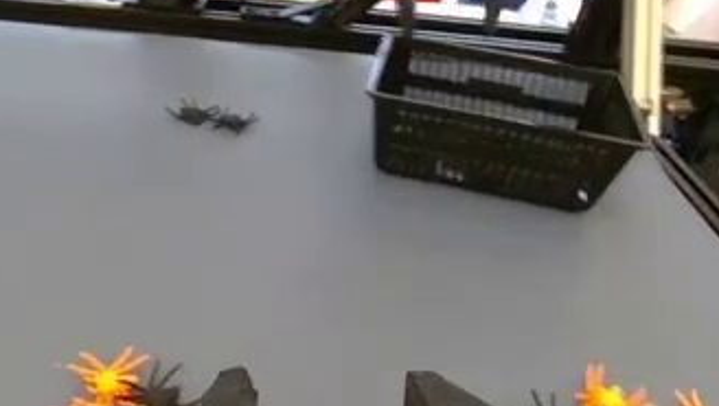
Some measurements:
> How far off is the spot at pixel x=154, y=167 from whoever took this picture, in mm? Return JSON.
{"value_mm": 407}
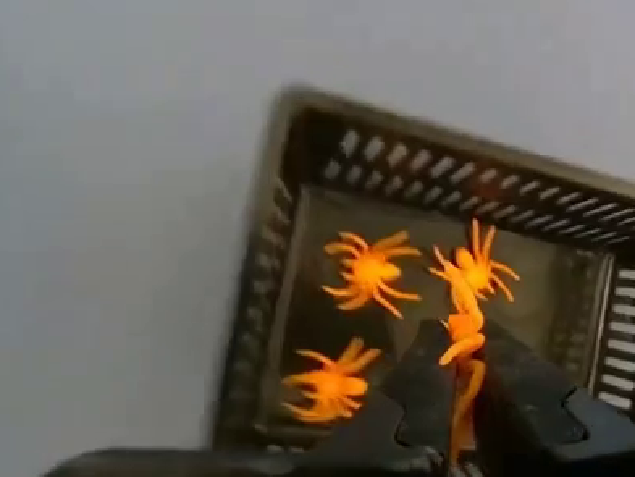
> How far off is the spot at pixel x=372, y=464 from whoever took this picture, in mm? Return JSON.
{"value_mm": 34}
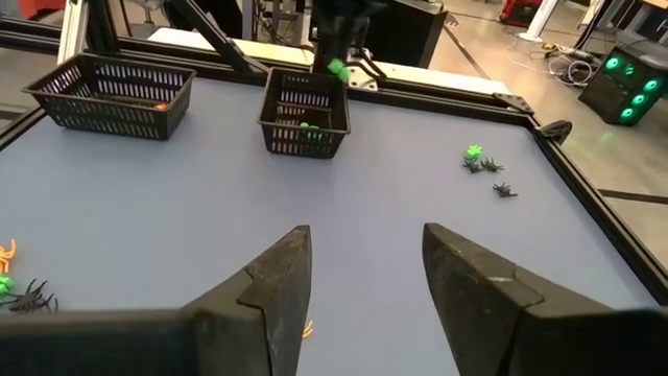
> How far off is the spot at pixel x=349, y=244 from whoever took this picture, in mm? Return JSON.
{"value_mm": 348}
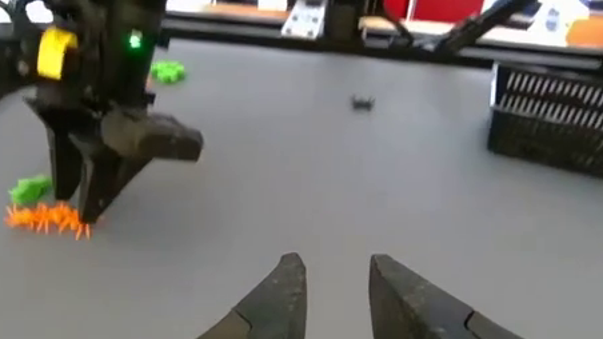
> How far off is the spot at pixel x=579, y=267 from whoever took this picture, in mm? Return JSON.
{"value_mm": 320}
